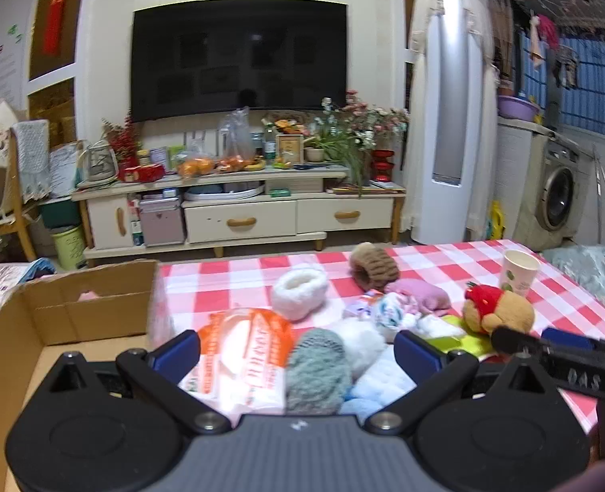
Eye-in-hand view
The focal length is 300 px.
More than 53 centimetres between the camera and the orange-and-white packet located at (244, 359)? True or false? false
Could you check which is nearer to the camera, the white fluffy bootie located at (298, 291) or the TV stand located at (240, 218)? the white fluffy bootie
How far is the TV stand located at (240, 218) from the spot at pixel (73, 118) in cm? Don't use digits. one hundred twenty-seven centimetres
the open cardboard box located at (60, 315) vs the red-checked tablecloth located at (441, 259), which is further away the red-checked tablecloth
Looking at this photo, would you say the spot at pixel (73, 118) is nearer to the camera than the bear plush located at (497, 307)? True or false? false
